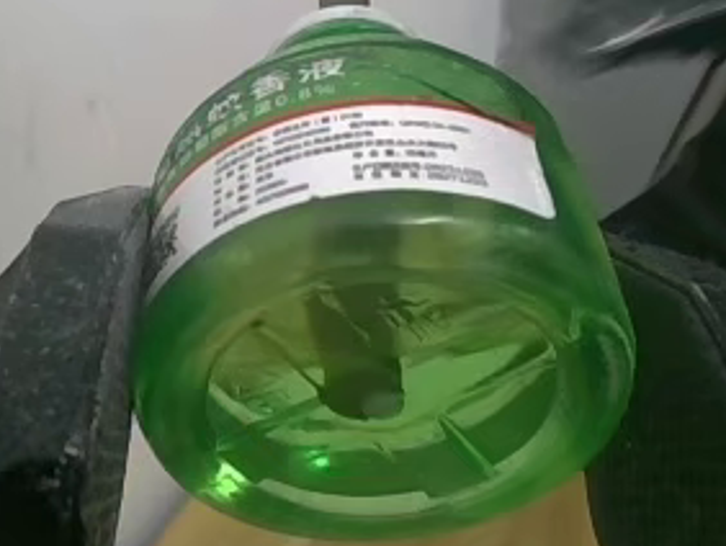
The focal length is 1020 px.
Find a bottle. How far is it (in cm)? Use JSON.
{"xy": [382, 343], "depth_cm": 7.8}
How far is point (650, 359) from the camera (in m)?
0.079
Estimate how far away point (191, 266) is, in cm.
7.7
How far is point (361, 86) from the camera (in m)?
0.085
